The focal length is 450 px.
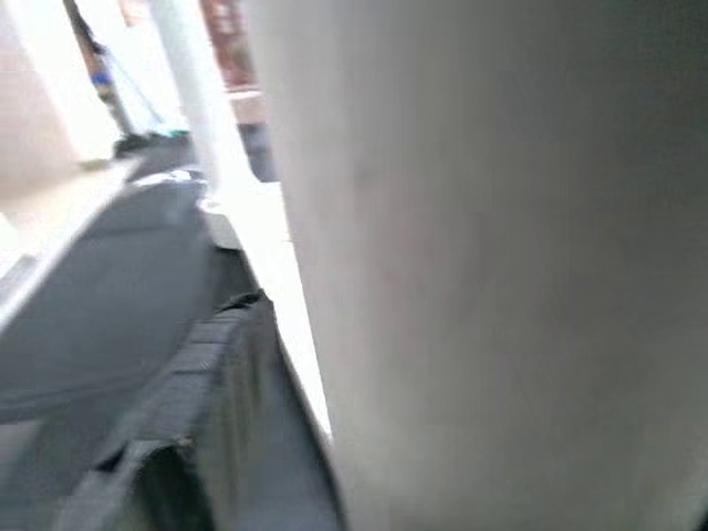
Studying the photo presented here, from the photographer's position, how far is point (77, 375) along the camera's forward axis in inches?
10.70

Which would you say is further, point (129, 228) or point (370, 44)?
point (129, 228)

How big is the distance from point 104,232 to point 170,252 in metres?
0.11

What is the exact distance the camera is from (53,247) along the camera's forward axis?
44.1cm

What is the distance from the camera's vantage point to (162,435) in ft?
0.20

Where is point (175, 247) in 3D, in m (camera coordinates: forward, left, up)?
(0.402, 0.164, 0.008)

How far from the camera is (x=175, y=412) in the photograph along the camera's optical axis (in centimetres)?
6.3

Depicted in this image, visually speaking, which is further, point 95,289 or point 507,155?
point 95,289

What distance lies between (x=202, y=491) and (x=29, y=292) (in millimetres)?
396

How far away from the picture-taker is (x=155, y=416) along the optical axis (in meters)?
0.06

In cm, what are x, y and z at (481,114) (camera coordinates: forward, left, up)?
(4.3, -1.2, 1.4)

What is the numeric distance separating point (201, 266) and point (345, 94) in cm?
34.0

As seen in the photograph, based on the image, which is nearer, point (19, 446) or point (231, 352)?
point (231, 352)

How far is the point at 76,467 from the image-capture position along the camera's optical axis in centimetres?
21.4

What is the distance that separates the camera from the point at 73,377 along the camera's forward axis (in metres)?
0.27

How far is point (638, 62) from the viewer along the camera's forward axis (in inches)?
1.56

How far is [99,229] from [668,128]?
0.52 m
